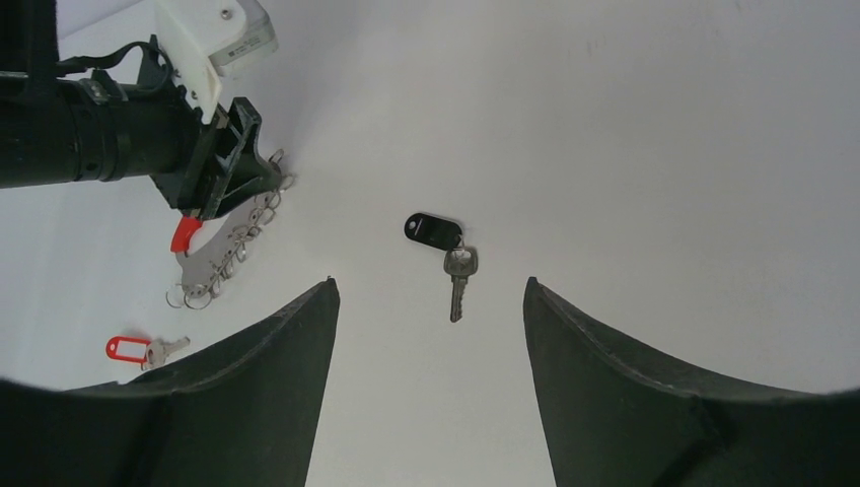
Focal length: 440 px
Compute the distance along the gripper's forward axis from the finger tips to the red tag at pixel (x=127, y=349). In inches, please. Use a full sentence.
The forward offset of the red tag at pixel (x=127, y=349) from the gripper's fingertips along the tool axis is 4.0 in.
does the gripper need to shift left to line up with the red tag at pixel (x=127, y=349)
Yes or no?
Yes
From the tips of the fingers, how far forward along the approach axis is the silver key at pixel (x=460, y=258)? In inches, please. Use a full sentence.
The approach-axis offset between the TCP and the silver key at pixel (x=460, y=258) is 4.2 in.
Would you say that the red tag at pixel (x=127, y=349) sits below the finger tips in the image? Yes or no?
Yes.
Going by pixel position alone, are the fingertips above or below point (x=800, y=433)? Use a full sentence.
The fingertips appear above point (x=800, y=433) in the picture.
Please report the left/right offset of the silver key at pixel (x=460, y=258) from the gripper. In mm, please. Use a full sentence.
The arm's lateral step to align the jaws with the silver key at pixel (x=460, y=258) is 21 mm right.
